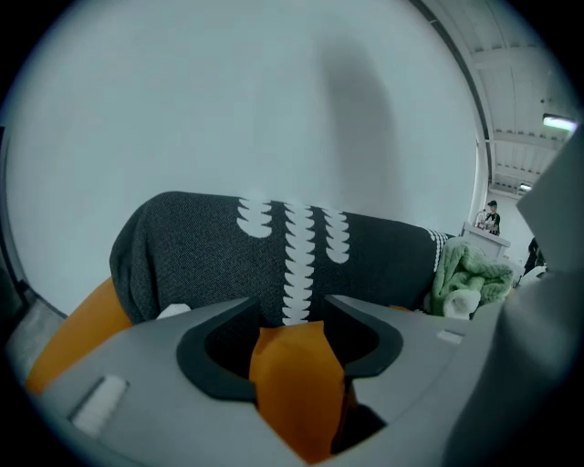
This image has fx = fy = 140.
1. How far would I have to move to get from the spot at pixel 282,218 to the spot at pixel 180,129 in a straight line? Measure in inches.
8.6 inches
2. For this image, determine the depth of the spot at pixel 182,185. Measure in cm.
17.6 centimetres
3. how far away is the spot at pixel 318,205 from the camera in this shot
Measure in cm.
26.1 centimetres
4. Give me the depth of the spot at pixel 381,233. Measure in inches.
10.1 inches
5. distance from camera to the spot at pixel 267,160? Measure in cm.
20.9 centimetres
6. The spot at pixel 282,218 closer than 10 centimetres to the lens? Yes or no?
no
